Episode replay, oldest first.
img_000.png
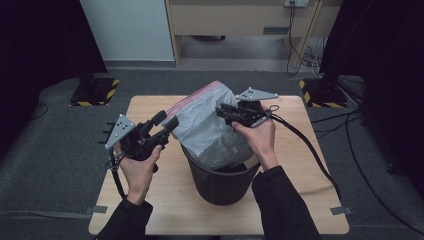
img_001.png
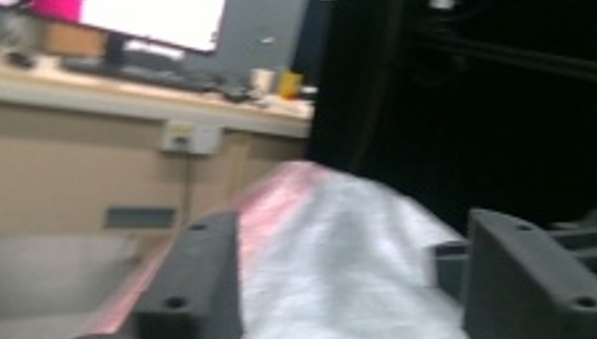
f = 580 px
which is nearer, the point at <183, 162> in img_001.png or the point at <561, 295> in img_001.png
the point at <561, 295> in img_001.png

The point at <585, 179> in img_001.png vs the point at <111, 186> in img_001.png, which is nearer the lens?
the point at <585, 179> in img_001.png

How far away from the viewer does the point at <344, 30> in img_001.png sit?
1.51 m

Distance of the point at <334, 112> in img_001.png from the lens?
1.58 m

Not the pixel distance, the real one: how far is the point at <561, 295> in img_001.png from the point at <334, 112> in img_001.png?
1.51 m

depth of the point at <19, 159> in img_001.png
1.42 m

